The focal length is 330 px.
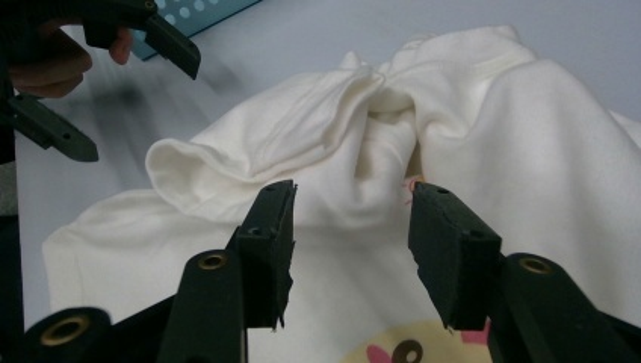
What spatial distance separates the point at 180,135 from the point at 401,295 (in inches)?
7.49

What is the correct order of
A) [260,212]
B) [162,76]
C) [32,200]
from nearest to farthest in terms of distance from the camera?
[260,212]
[32,200]
[162,76]

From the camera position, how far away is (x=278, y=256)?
74 millimetres

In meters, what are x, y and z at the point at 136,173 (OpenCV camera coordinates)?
(-0.129, -0.006, 0.230)

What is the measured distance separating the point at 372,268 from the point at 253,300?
96 millimetres

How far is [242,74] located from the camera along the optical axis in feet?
0.89

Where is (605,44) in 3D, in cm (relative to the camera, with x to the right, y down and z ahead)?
(18.5, -8.9, 21.2)

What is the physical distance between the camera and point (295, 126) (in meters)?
0.13

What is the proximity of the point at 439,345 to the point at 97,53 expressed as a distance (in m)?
0.40

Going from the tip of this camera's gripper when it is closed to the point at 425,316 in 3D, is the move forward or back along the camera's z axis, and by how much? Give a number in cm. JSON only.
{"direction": "forward", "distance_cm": 2.9}

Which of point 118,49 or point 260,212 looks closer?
point 260,212

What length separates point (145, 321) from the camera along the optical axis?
0.06 m

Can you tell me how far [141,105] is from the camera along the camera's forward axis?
0.28 meters

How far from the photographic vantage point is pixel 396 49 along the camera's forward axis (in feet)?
0.82

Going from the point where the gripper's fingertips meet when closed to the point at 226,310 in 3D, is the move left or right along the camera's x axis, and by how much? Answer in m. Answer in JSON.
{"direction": "left", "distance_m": 0.025}

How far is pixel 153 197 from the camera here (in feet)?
0.70

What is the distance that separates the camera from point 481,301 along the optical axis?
0.07m

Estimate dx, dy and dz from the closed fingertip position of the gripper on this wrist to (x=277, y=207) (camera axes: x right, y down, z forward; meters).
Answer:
(-0.020, 0.000, -0.030)

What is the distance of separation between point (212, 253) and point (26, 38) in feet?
0.80

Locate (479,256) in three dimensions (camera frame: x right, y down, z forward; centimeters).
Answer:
(3.4, 1.6, 6.9)

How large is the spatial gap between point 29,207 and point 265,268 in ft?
0.83

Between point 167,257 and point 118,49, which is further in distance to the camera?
point 118,49

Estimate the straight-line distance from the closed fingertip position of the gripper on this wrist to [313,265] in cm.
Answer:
6.5

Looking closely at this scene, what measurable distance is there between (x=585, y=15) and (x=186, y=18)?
1.047 ft

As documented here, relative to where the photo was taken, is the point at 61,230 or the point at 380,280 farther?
the point at 61,230

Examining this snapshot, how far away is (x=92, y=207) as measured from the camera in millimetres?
219

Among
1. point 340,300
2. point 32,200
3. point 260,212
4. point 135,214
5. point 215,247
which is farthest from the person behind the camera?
point 32,200
